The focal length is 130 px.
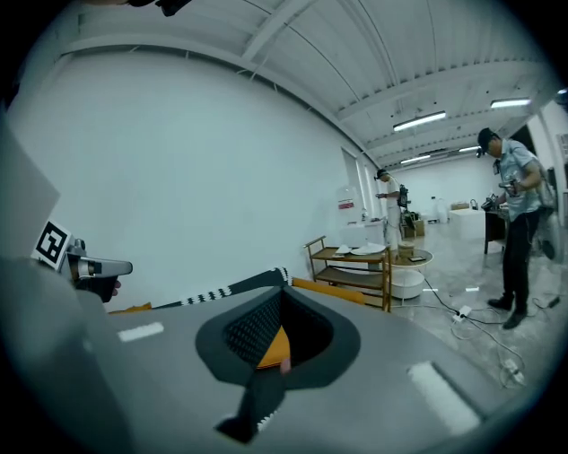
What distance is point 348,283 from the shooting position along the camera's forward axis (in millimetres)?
996

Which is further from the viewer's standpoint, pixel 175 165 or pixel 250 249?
pixel 250 249

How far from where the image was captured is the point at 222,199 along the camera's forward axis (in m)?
0.86

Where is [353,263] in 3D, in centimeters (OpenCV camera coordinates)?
(82.2, 43.3, 148.0)

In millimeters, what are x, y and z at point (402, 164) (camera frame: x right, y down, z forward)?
(4525, -2340, 3913)

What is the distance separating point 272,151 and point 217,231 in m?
0.87

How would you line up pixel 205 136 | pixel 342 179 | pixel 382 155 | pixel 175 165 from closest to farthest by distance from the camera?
pixel 175 165 < pixel 205 136 < pixel 342 179 < pixel 382 155

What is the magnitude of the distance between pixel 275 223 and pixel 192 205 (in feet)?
2.09

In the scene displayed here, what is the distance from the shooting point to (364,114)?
6.150 feet

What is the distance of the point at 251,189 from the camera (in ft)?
3.32

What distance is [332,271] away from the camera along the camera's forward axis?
1325 mm

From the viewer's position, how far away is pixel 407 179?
3.94 meters

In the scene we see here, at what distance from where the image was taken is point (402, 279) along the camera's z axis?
1.06m

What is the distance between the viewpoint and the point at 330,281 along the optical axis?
1.14m

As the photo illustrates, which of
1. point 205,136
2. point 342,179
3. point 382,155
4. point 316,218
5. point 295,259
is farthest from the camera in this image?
point 382,155

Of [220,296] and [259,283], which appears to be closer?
[220,296]

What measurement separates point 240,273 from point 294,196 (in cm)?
85.6

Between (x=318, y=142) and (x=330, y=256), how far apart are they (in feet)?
5.20

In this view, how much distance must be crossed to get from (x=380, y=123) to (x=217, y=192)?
3433 millimetres

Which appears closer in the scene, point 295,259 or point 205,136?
point 205,136

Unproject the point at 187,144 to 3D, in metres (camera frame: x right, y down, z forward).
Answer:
(-0.643, -0.537, 0.702)

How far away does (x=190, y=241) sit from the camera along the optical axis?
71.7 cm

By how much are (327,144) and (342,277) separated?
6.368ft
